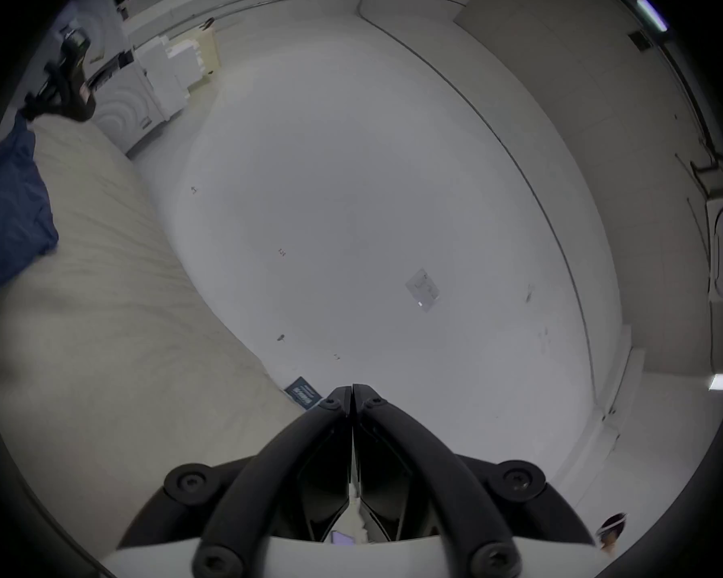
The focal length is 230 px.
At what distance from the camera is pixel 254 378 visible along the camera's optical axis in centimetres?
85.2

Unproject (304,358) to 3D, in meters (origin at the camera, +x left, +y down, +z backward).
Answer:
(0.300, 0.367, -1.143)

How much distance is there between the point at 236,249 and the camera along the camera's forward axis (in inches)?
42.06

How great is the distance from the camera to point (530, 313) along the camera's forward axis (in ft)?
5.295

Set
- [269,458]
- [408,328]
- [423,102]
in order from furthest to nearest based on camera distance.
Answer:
1. [423,102]
2. [408,328]
3. [269,458]

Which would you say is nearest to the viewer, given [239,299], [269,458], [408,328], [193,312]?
[269,458]

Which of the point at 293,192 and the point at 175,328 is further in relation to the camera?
the point at 293,192

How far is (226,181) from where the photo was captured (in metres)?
1.055

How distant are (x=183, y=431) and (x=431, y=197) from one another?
1.621m

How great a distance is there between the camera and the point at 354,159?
1.256 metres

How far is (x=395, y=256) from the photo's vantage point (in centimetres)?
130.0

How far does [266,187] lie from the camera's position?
111.8 cm

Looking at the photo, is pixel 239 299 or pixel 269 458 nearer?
pixel 269 458

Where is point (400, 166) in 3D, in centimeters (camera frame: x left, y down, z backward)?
(-25.5, -79.2, -133.5)

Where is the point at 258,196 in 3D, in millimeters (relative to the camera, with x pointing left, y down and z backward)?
(564, -508, -1105)

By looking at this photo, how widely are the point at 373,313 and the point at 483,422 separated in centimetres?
131.3

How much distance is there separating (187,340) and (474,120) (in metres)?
2.576

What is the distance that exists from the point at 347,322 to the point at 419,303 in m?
0.445

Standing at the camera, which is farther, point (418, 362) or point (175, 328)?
point (418, 362)

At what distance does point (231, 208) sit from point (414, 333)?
1.263m

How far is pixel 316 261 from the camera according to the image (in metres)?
1.182

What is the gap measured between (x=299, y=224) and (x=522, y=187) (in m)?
2.038

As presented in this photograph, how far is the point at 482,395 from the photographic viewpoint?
4.752 ft
